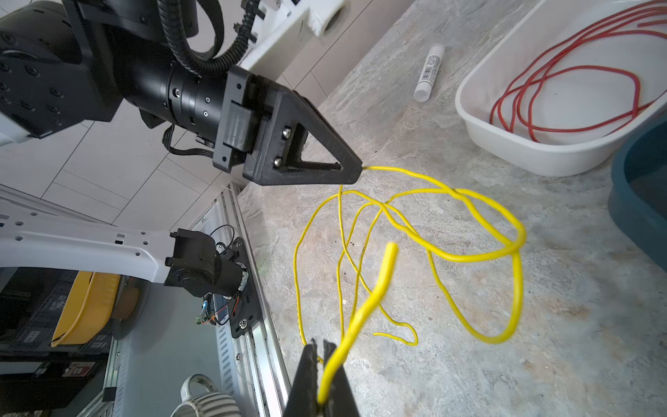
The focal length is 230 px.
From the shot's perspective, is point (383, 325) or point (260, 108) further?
point (383, 325)

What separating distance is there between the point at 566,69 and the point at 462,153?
13.8 centimetres

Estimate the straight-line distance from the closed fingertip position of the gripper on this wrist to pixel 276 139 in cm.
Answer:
13.4

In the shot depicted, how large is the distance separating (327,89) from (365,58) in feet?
0.41

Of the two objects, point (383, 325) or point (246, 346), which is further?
point (246, 346)

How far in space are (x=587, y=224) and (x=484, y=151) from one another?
12.9cm

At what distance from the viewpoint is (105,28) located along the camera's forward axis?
0.16 m

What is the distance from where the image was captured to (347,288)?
34.6 centimetres

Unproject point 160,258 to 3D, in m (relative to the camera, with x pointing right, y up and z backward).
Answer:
(-0.231, -0.045, -0.337)

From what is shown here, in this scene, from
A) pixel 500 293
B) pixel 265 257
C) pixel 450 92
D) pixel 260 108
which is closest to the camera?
pixel 260 108

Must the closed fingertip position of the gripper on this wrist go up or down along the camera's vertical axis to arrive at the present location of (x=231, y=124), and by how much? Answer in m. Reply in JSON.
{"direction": "up", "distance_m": 0.112}

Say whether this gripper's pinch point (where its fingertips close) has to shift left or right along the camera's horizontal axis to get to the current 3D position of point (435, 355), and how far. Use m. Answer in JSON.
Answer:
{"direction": "right", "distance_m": 0.126}

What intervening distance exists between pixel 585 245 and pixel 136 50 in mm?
414

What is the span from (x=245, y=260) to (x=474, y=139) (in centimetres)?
44.0

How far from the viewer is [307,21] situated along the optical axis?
0.16 meters

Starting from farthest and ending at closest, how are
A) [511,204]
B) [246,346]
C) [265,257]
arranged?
[265,257] → [246,346] → [511,204]

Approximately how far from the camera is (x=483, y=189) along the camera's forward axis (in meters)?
0.29

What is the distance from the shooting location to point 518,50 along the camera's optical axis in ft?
0.97

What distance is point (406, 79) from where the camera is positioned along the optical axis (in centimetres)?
44.3

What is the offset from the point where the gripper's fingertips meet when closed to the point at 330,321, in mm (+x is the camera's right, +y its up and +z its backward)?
(14, -81, -247)

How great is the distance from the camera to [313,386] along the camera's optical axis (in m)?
0.07

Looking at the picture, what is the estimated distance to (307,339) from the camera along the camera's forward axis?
1.156 feet

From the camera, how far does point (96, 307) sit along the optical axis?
22.70 inches

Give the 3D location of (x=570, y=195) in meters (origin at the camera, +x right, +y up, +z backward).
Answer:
(0.260, 0.028, -0.244)

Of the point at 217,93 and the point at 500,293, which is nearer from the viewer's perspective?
the point at 217,93

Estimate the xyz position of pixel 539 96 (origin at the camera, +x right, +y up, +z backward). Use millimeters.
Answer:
(274, 151, -296)

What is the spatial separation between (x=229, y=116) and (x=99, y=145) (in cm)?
56.5
